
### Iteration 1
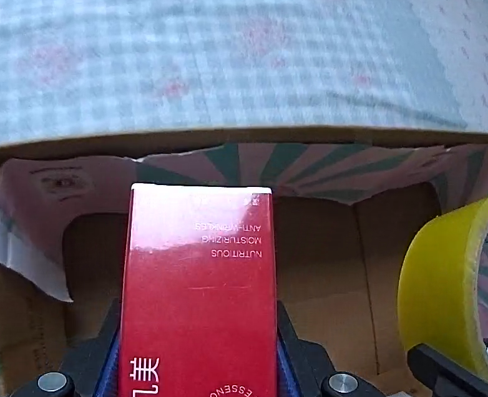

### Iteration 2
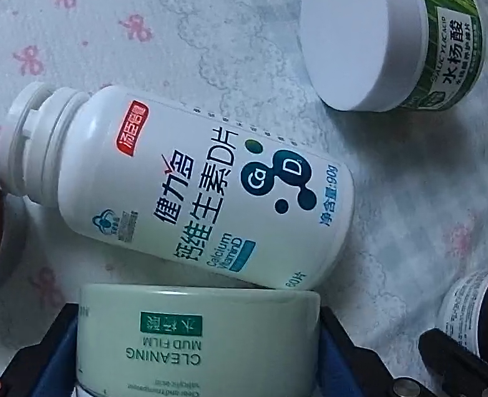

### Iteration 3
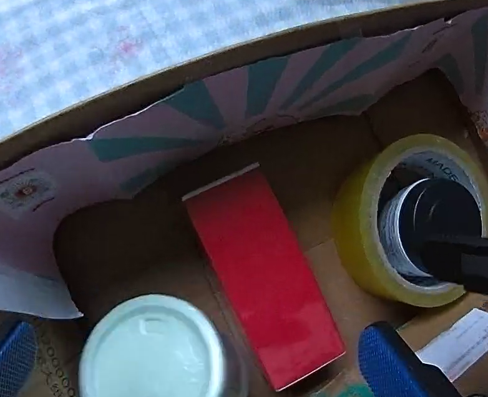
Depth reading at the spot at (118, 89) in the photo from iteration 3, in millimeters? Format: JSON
{"value_mm": 118}
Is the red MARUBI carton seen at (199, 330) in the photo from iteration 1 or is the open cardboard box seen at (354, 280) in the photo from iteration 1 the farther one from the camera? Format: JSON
{"value": "open cardboard box"}
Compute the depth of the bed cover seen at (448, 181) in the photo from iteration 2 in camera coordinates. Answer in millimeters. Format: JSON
{"value_mm": 169}
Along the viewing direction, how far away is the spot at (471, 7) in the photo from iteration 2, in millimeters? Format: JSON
{"value_mm": 118}
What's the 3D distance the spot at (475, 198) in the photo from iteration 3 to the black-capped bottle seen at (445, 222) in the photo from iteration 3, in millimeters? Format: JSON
{"value_mm": 36}
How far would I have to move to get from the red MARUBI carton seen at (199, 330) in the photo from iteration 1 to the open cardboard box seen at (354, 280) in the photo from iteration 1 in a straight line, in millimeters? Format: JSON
{"value_mm": 199}
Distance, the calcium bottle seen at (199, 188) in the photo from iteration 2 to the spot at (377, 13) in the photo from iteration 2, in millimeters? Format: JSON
{"value_mm": 84}
